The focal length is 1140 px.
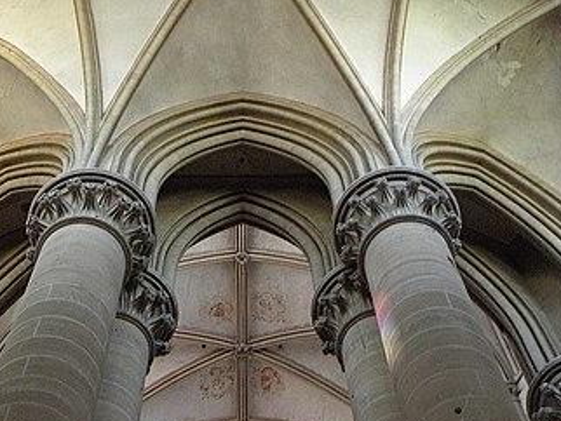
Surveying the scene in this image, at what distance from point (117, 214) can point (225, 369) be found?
280 inches

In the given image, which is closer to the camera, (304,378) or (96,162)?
(96,162)

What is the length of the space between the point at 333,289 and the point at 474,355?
2.66 metres

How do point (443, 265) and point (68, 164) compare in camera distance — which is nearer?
point (443, 265)

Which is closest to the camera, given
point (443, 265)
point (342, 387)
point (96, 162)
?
point (443, 265)

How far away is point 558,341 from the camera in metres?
10.7

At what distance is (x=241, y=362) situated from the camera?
16.1 m

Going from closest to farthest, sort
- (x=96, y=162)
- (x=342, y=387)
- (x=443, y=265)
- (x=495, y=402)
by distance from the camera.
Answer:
(x=495, y=402)
(x=443, y=265)
(x=96, y=162)
(x=342, y=387)

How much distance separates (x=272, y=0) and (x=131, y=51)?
1.64 metres

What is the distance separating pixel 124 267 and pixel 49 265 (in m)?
0.78

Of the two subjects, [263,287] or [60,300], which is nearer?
[60,300]

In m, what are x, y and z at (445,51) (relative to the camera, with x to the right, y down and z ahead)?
(1.76, -1.71, 12.24)

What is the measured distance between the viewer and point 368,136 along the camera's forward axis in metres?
11.2

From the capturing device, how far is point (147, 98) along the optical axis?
11.7 meters

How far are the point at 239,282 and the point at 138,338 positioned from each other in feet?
21.0

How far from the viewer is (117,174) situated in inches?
392

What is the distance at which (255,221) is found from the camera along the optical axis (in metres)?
11.8

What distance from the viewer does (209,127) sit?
11.8 m

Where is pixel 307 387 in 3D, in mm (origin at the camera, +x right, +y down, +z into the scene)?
(373, 2467, 16093)

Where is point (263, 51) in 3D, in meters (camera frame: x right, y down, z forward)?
(-0.18, -1.72, 12.30)

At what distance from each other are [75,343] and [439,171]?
526 centimetres

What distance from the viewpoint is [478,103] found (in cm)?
1224

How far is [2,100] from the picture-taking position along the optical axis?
12.1 meters
